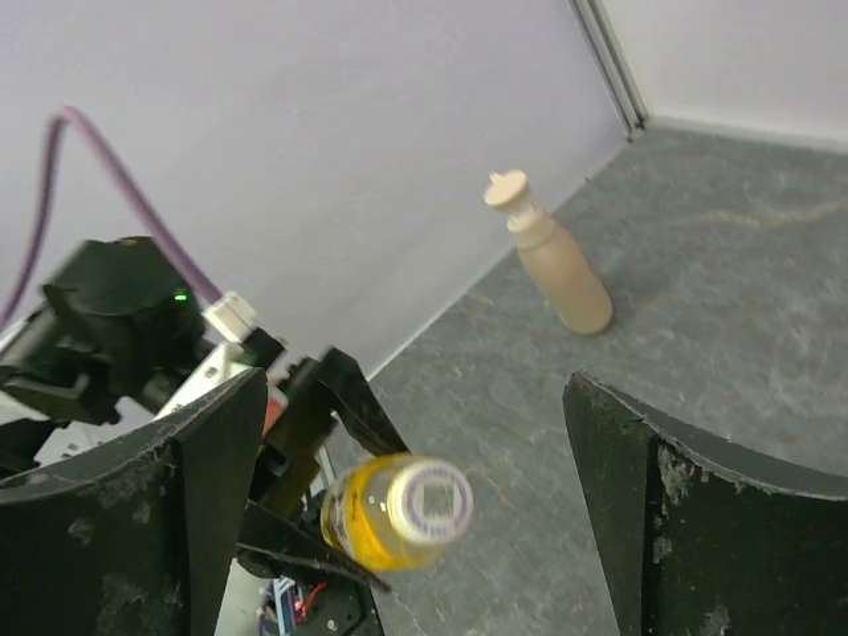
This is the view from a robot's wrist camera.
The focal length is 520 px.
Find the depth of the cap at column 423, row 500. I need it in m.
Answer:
0.191 metres
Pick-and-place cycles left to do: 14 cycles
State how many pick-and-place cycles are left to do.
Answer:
There are 14 cycles left to do.
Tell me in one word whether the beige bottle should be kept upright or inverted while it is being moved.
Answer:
Upright
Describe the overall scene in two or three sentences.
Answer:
Two dark, worn gripper fingers frame a grey, marble-patterned surface with pale walls behind it. On the left, another black robotic gripper with a purple cable attached holds a container of yellow liquid with a white cap. A beige bottle stands on the surface farther back.
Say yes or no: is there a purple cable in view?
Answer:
Yes, a purple cable is visible on the left.
